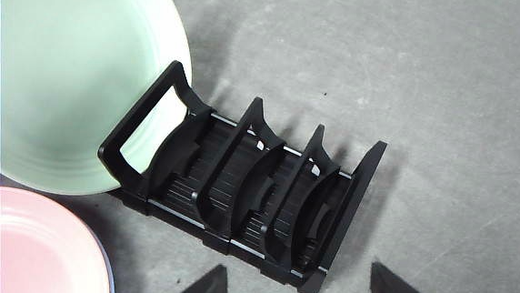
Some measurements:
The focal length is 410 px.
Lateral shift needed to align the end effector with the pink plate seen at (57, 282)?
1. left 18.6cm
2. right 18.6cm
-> 1
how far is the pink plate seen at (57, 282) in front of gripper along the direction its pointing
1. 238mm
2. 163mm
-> 2
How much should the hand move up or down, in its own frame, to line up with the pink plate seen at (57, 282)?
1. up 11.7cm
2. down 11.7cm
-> 2
